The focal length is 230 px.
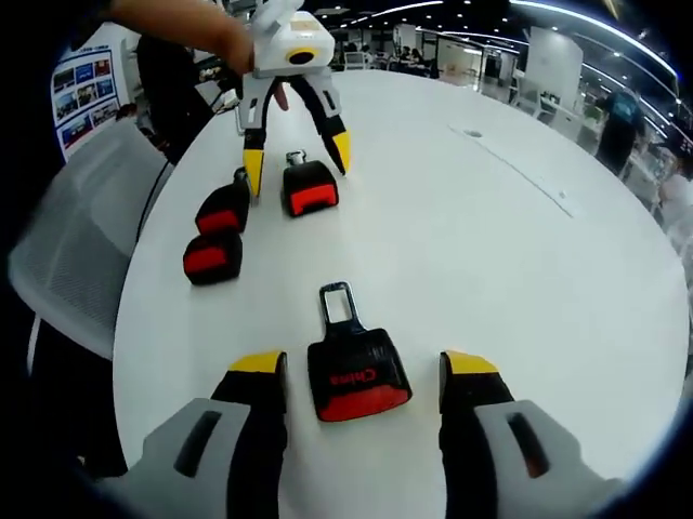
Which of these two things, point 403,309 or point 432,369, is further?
point 403,309

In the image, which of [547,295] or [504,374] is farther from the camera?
[547,295]

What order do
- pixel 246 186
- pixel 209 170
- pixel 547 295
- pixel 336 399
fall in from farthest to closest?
pixel 209 170 > pixel 246 186 > pixel 547 295 > pixel 336 399

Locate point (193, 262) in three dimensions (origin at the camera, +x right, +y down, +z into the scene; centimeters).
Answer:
(-13.6, 0.7, 16.0)

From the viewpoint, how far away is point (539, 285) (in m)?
0.156

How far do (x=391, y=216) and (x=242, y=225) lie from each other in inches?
5.88

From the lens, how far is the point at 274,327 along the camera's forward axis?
0.499 feet

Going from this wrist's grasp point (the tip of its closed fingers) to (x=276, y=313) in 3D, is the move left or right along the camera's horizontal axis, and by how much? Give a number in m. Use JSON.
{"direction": "left", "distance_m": 0.061}

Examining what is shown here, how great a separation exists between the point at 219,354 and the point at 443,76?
20.298 ft

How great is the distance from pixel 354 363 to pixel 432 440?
74 millimetres

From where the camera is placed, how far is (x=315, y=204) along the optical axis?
0.223 meters

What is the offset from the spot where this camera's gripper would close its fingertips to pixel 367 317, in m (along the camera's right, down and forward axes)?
(0.006, -0.018, 0.029)

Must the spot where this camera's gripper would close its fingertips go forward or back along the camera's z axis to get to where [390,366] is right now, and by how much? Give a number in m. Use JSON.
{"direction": "back", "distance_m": 0.026}

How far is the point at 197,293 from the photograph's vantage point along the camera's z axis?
173 mm

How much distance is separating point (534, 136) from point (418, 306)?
66.7 centimetres

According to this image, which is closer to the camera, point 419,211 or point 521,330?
point 521,330

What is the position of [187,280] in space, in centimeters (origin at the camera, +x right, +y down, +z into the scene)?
(-16.4, 2.6, 18.3)

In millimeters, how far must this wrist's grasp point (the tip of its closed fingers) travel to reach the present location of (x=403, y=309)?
49

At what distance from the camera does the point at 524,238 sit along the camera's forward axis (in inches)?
7.61

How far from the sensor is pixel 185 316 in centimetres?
15.7

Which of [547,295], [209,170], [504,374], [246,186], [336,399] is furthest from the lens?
[209,170]

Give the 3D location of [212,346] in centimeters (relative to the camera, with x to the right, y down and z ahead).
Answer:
(-10.8, 7.1, 14.0)

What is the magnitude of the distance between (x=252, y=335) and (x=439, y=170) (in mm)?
288

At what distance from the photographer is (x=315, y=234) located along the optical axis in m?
0.211

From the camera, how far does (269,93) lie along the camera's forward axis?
7.35 inches

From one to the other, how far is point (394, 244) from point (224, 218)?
0.161 metres

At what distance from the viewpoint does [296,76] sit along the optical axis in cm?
18.6
